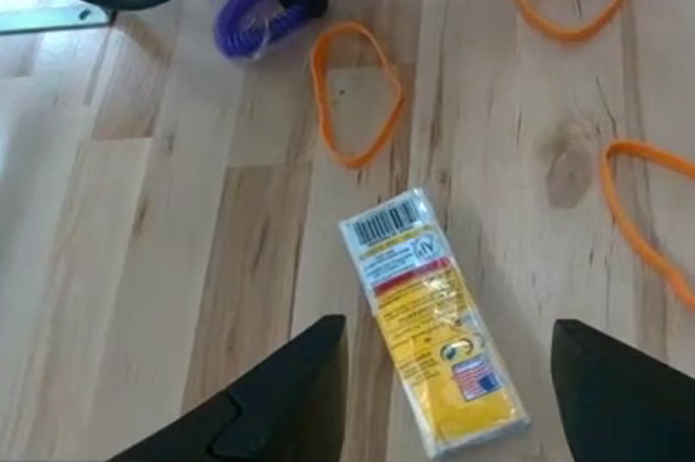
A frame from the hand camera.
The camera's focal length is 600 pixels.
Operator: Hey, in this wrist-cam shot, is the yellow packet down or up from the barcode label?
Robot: Down.
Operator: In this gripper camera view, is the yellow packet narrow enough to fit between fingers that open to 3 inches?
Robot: Yes.
